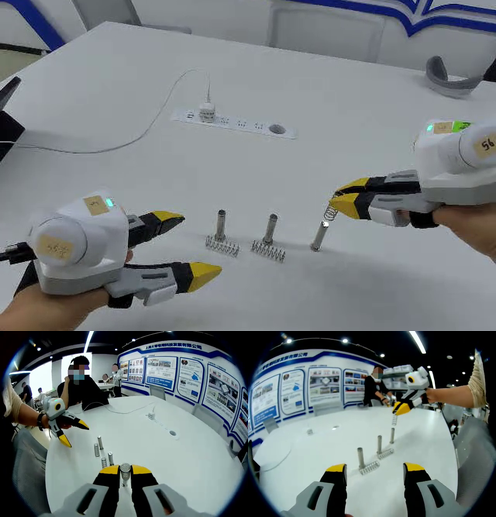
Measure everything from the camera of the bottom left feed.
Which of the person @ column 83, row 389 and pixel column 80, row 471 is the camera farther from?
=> The person @ column 83, row 389.
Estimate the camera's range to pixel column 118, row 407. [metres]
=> About 0.609 metres.
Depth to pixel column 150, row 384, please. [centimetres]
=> About 239.4 centimetres.
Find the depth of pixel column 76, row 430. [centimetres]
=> About 35.9 centimetres.
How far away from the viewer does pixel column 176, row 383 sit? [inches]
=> About 63.1 inches.
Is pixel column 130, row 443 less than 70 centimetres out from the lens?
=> Yes.
